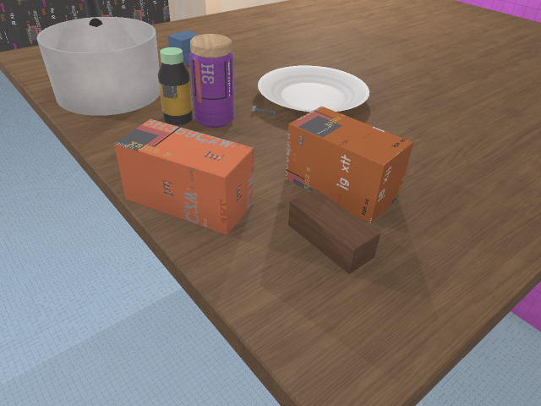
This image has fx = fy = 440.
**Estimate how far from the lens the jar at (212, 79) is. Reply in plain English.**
Somewhere near 59.4 centimeters.

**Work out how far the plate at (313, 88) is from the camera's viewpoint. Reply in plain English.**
Somewhere near 75.8 centimeters.

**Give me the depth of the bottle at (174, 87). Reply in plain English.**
About 61.3 centimeters.

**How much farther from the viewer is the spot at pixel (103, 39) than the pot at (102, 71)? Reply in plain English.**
12.8 centimeters more distance.

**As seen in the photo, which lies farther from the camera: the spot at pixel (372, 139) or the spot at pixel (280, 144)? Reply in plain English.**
That would be the spot at pixel (280, 144).

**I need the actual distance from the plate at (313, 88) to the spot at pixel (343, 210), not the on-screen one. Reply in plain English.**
Around 36.8 centimeters.

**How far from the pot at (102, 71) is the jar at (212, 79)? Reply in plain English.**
Straight line: 16.2 centimeters.

